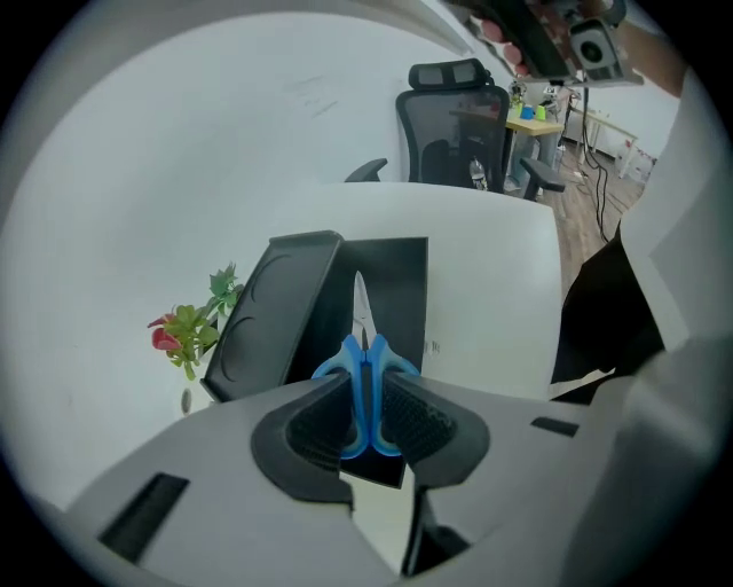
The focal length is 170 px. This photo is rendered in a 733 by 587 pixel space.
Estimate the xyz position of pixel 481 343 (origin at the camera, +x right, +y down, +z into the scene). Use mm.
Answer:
(128, 57, 167)

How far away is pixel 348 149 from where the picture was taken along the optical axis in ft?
1.669

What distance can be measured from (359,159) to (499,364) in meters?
0.731

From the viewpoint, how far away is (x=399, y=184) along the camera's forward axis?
1.175ft

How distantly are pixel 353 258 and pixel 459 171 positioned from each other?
2.618ft

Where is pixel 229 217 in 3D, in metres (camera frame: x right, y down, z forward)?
(-0.309, -0.169, 0.314)

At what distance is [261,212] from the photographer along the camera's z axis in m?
0.372

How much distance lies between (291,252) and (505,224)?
0.334 m

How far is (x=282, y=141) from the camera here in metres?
0.334

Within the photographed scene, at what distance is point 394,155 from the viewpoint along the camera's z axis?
71.7cm

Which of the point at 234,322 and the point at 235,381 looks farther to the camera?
the point at 234,322

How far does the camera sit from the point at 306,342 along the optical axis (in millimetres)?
168

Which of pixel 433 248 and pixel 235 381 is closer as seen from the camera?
pixel 235 381

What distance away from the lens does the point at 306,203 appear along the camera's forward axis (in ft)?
1.504

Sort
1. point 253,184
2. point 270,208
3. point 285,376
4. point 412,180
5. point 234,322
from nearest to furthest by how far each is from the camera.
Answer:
point 285,376 → point 234,322 → point 253,184 → point 270,208 → point 412,180

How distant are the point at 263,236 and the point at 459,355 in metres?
0.484

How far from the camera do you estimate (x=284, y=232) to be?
1.367 feet

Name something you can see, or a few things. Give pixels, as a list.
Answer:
- handles [365,396]
- box [395,282]
